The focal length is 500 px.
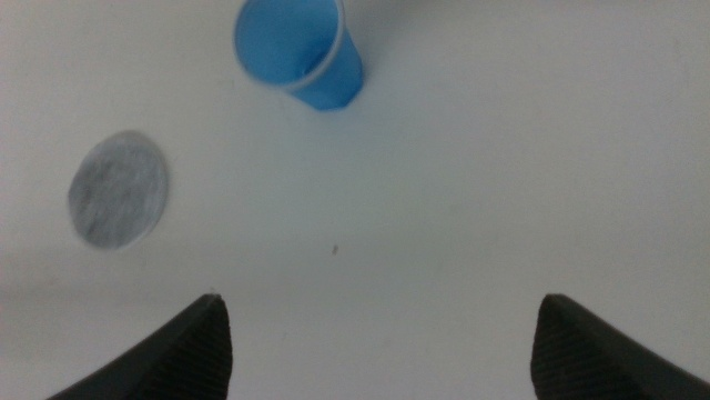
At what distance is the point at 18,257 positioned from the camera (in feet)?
1.430

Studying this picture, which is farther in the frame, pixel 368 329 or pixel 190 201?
pixel 190 201

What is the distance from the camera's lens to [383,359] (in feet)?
1.057

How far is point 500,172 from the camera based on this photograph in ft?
1.043

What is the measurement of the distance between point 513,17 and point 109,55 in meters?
0.338

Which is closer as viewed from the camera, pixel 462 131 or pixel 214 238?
pixel 462 131

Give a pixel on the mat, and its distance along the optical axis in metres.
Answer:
(120, 189), 0.412 metres

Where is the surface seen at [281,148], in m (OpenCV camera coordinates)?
(-0.049, -0.040, 0.372)

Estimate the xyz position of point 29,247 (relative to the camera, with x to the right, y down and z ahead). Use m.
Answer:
(-0.274, 0.038, 0.434)

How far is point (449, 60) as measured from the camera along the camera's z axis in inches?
13.43

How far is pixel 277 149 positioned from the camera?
373mm

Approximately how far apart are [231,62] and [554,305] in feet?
1.144

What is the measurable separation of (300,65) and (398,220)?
0.425ft

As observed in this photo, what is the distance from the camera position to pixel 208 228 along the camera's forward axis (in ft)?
1.248

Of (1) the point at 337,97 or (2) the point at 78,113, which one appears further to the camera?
(2) the point at 78,113

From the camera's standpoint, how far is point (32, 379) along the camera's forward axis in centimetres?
40.9

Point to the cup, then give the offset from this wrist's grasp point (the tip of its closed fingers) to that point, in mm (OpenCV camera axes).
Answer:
(297, 50), offset (-41, -136, 224)

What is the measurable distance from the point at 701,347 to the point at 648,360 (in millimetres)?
236

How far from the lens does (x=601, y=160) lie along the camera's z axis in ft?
0.987
